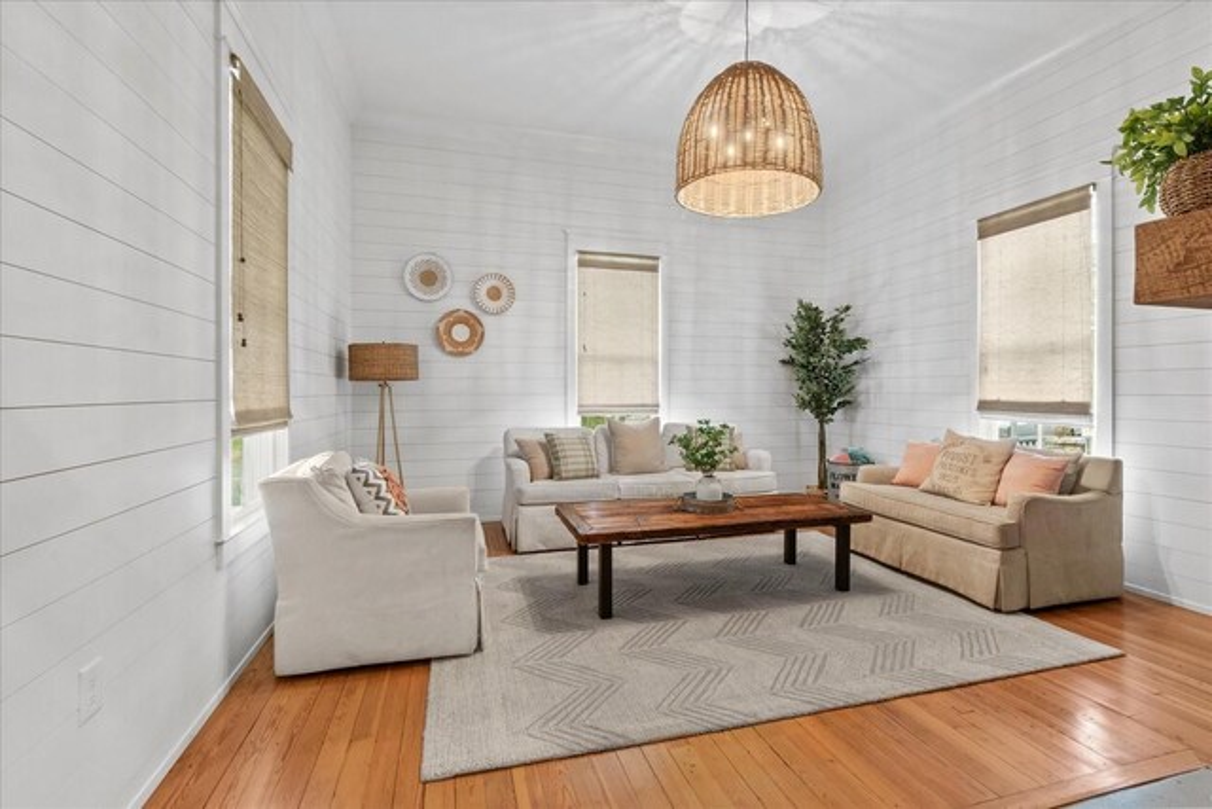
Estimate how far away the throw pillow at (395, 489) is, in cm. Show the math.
Endpoints: (384, 465), (406, 513)
Physical size: about 26.6 cm
Size in the image = sqrt((406 - 384)^2 + (513 - 465)^2) = 53 px
Focal length: about 600 px
Distance = focal length * physical size / size in the image = 600 * 26.6 / 53 = 301.1 cm
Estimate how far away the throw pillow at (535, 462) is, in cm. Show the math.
Endpoints: (528, 437), (539, 481)
Physical size: about 35.4 cm
Size in the image = sqrt((539 - 528)^2 + (481 - 437)^2) = 45 px
Distance = focal length * physical size / size in the image = 600 * 35.4 / 45 = 472.0 cm
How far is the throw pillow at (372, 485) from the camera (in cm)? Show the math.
Endpoints: (347, 488), (402, 488)
Physical size: about 24.9 cm
Size in the image = 402 - 347 = 55 px
Distance = focal length * physical size / size in the image = 600 * 24.9 / 55 = 271.6 cm
